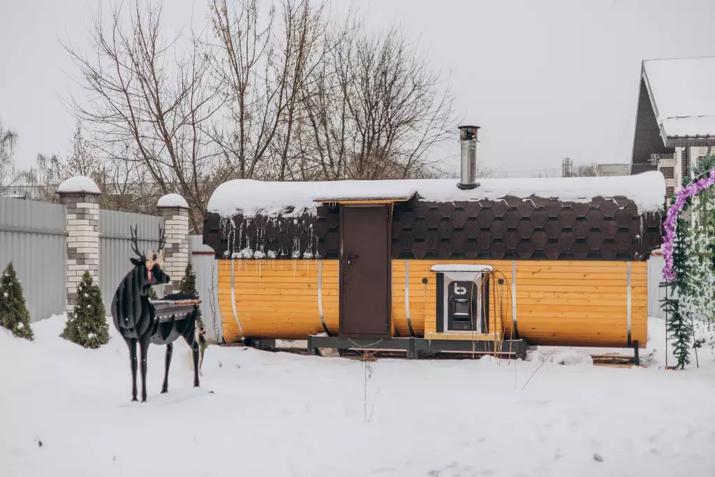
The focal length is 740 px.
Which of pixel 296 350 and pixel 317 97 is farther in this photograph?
pixel 317 97

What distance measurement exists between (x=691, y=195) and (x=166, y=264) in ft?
30.0

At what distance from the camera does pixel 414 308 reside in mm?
10234

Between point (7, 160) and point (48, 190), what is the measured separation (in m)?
3.57

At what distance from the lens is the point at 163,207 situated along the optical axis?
14016 mm

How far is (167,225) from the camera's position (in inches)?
552

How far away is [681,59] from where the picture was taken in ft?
60.2

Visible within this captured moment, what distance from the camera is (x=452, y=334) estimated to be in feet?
32.9

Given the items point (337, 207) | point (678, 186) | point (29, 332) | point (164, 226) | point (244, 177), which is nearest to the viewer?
point (29, 332)

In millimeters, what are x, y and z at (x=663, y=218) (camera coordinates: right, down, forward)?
(3951, -252, 9578)

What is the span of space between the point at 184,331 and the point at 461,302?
3.93 m

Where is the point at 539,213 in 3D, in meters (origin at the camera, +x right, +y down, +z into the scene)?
(2.43, -0.34, 9.93)

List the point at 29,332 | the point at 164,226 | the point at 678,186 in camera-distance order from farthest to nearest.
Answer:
1. the point at 678,186
2. the point at 164,226
3. the point at 29,332

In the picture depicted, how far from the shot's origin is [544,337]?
10062 millimetres

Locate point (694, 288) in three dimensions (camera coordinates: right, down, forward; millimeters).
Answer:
(4078, 609, 8984)

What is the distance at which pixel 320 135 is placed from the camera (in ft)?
62.3

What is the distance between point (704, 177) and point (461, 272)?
323 cm

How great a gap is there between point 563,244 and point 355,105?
1015 centimetres

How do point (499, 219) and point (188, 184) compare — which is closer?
point (499, 219)

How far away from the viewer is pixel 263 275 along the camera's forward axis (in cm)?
1070

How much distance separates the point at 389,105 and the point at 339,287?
946cm

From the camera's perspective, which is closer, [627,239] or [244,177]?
[627,239]

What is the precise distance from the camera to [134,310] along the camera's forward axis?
22.7 feet
